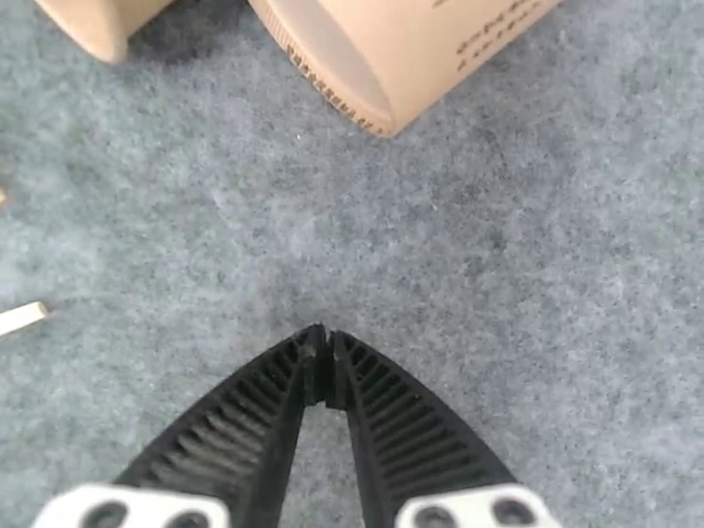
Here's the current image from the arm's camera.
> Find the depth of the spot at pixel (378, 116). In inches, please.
5.1
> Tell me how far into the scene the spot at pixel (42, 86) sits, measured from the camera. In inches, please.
4.9
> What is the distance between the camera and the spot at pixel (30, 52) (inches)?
4.9
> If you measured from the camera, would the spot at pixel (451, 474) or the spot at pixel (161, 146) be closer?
spot at pixel (451, 474)
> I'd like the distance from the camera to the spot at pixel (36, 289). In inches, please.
4.8
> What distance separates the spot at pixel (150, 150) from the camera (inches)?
5.1
